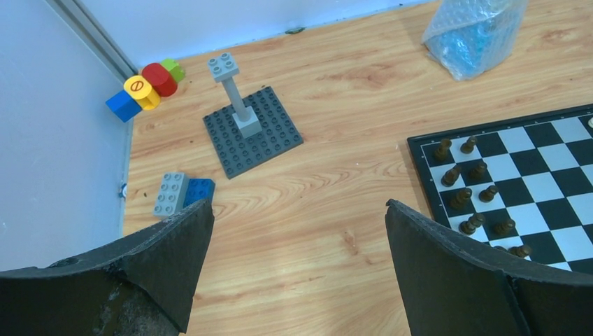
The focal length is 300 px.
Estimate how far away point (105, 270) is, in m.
0.067
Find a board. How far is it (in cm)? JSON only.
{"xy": [534, 148], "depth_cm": 39.7}
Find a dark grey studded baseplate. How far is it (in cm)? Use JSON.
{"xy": [243, 153], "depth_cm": 46.6}
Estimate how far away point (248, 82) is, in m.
0.545
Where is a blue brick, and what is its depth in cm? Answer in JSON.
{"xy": [122, 104], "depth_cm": 51.6}
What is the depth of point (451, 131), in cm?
42.3
